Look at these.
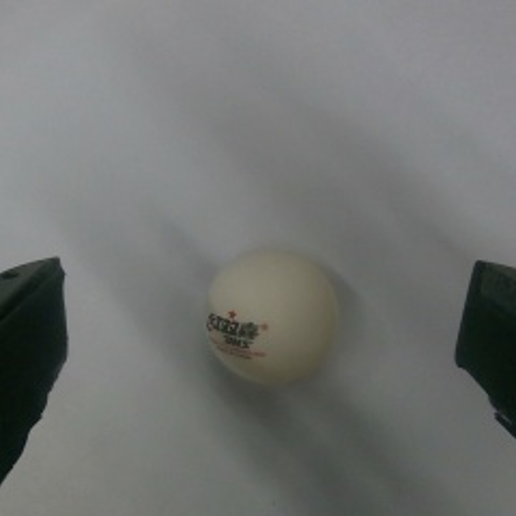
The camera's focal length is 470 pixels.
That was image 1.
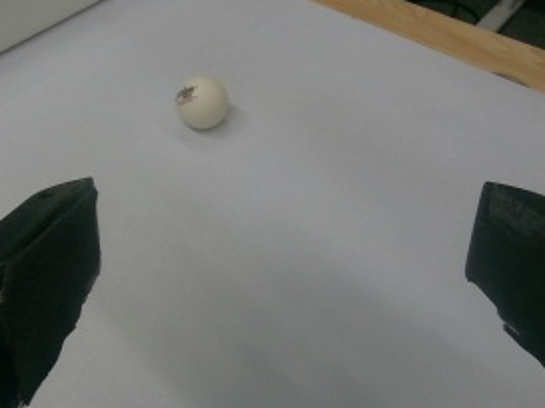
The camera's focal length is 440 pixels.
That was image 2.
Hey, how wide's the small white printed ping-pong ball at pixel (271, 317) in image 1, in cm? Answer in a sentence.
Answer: That'd be about 3.7 cm.
